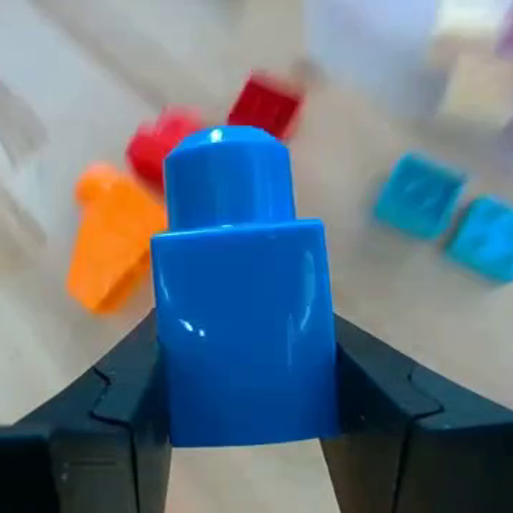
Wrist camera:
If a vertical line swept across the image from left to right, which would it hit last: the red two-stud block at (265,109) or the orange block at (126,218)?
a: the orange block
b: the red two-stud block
b
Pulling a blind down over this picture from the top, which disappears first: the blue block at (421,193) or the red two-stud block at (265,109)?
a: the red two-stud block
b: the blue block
a
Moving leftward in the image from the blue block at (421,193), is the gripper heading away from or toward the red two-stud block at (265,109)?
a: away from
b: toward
b
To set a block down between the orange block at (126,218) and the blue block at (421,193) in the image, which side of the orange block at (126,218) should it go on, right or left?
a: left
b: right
b
